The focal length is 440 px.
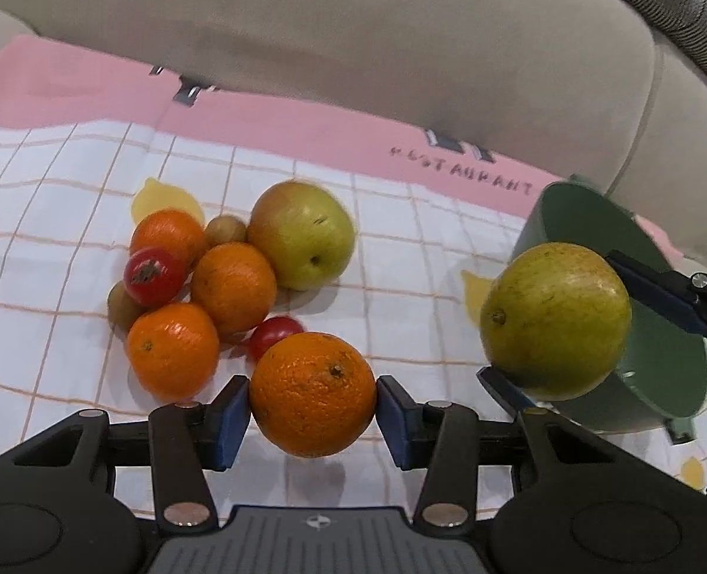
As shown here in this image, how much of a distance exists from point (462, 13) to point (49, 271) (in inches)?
17.54

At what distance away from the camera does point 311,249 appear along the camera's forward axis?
0.230 metres

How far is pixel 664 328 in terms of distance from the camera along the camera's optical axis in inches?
11.15

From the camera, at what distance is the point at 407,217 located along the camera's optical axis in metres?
0.338

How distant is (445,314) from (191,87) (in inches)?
11.83

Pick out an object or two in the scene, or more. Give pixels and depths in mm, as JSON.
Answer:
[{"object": "green apple", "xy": [302, 235], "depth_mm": 227}, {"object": "checked cloth", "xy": [21, 219], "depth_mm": 222}, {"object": "green bowl", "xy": [663, 337], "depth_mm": 282}, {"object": "beige sofa seat", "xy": [292, 7], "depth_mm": 367}]

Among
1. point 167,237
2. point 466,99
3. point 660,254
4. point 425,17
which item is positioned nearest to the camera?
point 167,237

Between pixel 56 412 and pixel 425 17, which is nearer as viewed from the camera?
pixel 56 412

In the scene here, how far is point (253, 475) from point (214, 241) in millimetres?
133

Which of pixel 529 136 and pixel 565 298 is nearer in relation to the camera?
pixel 565 298

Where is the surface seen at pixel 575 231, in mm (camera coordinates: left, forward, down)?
(-178, 318, -43)

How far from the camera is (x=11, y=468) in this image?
56 mm

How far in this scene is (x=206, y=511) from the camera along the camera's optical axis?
0.059 metres

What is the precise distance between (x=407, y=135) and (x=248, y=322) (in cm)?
29.2

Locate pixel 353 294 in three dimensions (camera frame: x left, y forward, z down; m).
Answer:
(0.000, 0.276, 0.005)

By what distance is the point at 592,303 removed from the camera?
13.8 centimetres

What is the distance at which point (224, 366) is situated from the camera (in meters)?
0.220

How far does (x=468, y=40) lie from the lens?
0.408 metres
